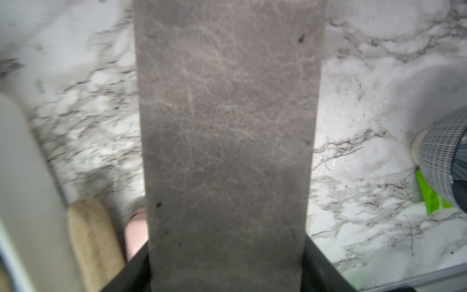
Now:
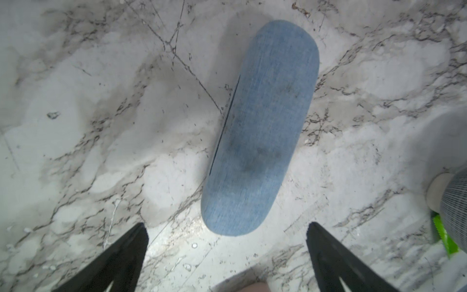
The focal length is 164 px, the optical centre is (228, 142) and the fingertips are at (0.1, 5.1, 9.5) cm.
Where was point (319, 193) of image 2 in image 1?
[297, 112]
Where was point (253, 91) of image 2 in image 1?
out of view
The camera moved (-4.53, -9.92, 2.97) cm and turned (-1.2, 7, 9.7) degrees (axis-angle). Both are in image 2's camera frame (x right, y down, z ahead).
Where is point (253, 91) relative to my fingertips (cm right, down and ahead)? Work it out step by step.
In image 1: out of view, so can't triangulate
Depth: about 10.8 cm
Right of the camera: about 1.7 cm
Down from the camera: about -3.2 cm
From the fingertips = (right, down, depth) - fingertips = (1.7, -3.2, 10.8) - (0.1, 5.1, 9.5) = (1.6, -8.3, 1.3) cm
Would closing now pinch that exact spot? no
